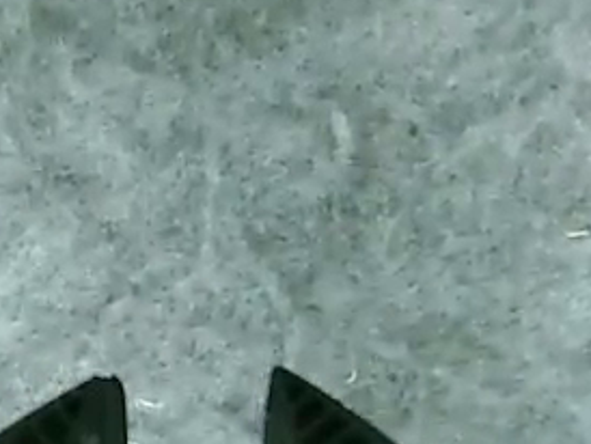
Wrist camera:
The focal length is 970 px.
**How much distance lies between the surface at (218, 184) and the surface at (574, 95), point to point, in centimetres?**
~6.0 centimetres

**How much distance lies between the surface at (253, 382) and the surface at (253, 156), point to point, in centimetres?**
~4.7 centimetres

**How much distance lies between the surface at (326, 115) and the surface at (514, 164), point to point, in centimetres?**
~3.4 centimetres

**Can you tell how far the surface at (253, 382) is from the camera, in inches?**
It's about 7.3 inches away.

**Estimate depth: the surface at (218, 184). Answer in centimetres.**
It's 16.6 centimetres away.

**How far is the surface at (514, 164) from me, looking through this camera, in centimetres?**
Around 17.2 centimetres.

